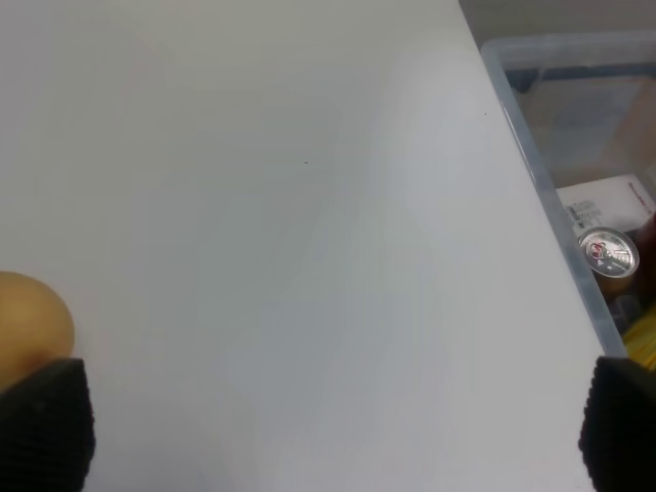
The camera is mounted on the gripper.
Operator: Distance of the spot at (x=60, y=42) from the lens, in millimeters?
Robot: 519 mm
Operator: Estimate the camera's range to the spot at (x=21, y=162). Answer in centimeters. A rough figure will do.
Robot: 45 cm
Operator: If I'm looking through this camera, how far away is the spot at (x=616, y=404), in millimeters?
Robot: 110 mm
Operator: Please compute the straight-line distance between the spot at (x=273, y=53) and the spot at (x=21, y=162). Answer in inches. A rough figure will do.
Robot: 9 in
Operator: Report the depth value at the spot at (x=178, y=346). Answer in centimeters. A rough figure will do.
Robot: 38 cm
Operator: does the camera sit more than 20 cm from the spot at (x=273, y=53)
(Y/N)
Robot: Y
